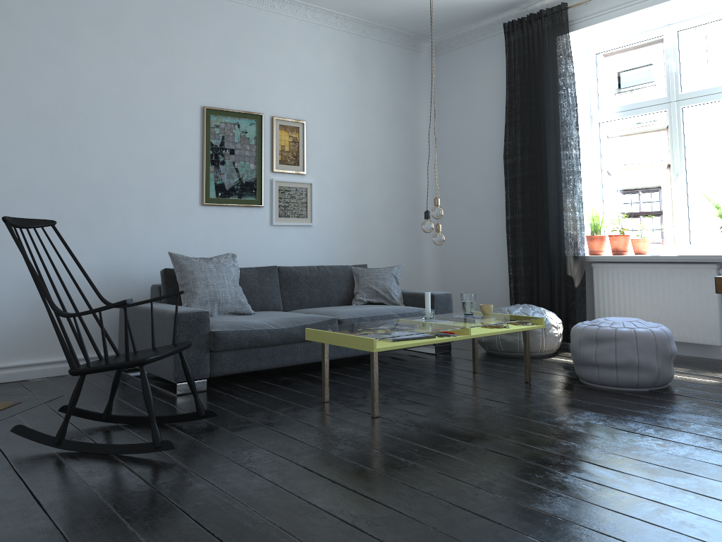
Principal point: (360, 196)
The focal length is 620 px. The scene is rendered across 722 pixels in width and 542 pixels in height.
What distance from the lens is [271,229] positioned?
542cm

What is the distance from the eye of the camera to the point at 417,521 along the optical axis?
6.22ft

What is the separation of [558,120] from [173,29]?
3355 millimetres

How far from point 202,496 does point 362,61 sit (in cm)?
478

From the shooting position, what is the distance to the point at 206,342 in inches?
147

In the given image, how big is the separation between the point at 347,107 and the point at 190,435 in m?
3.83

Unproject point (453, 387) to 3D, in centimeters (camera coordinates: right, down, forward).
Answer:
(56, 115, 375)

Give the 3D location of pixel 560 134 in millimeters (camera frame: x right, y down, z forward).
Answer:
(1758, -549, 5460)

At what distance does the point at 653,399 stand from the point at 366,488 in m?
2.03

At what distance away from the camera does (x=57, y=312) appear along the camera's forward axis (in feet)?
8.70

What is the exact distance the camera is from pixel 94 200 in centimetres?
451

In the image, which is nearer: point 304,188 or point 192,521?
point 192,521

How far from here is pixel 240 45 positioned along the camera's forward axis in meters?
5.36

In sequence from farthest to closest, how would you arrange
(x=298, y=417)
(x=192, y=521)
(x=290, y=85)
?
1. (x=290, y=85)
2. (x=298, y=417)
3. (x=192, y=521)

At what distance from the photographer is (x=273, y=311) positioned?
4638mm

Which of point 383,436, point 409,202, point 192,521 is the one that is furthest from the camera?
point 409,202

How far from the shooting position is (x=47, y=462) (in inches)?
97.8

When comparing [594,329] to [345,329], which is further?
[345,329]

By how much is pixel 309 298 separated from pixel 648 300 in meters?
2.71

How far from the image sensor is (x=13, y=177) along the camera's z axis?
4190 mm

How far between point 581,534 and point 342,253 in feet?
13.7

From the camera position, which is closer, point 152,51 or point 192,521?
point 192,521

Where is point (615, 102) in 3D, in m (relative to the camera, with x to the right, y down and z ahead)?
(2.35, -0.87, 5.73)
